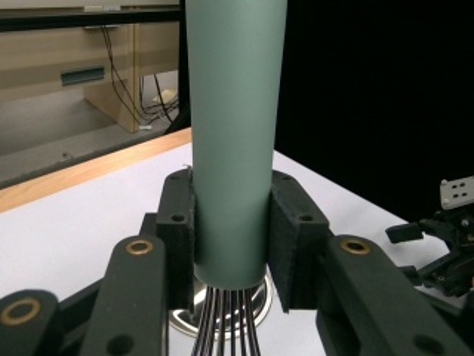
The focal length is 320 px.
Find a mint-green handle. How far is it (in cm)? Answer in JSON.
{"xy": [236, 27], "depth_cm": 7.2}
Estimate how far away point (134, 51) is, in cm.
160.5
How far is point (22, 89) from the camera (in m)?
1.36
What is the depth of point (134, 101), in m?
1.76
